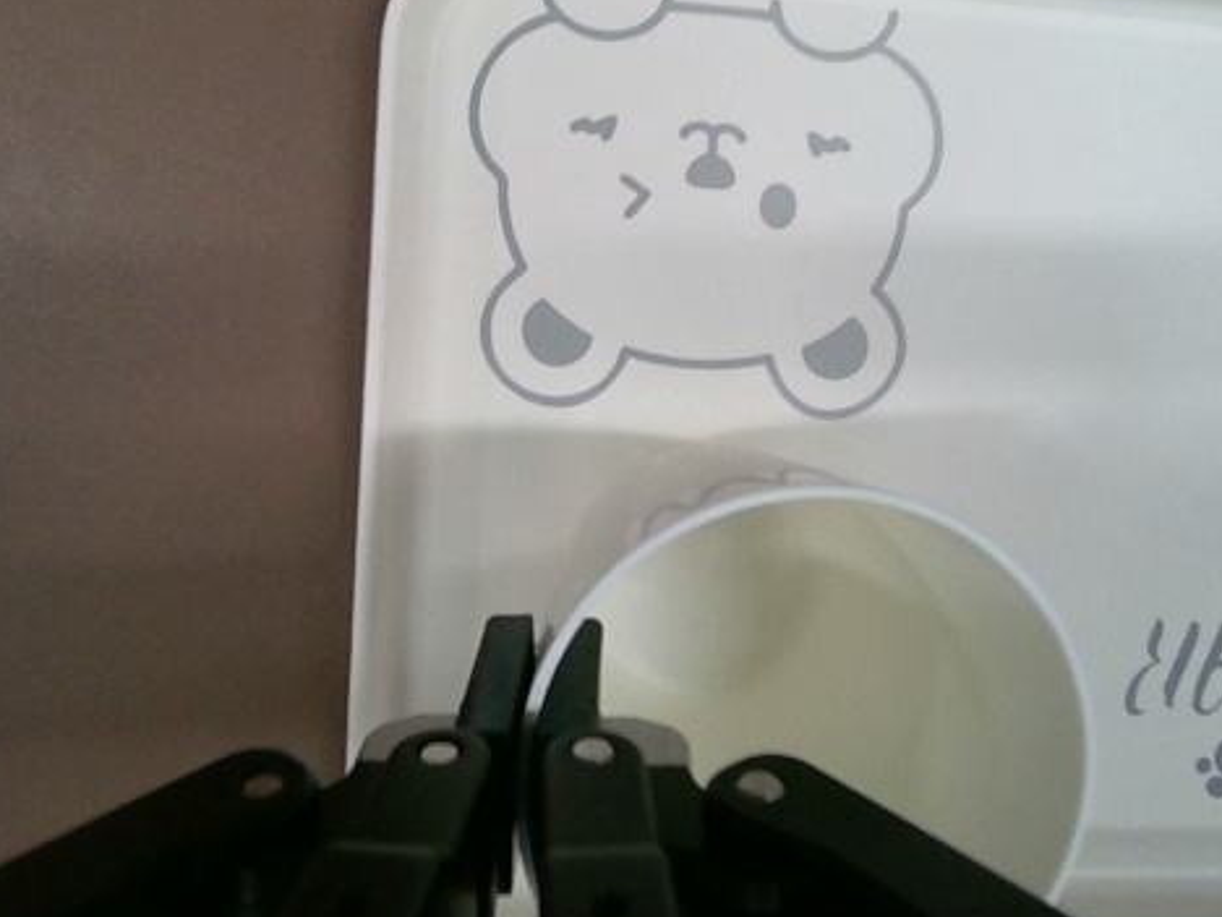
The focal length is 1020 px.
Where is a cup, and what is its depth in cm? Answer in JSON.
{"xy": [795, 612], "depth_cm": 21.9}
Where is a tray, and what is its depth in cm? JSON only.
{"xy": [1050, 252], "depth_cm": 23.0}
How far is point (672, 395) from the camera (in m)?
0.22
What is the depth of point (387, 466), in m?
0.21
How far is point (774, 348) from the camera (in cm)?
22.4
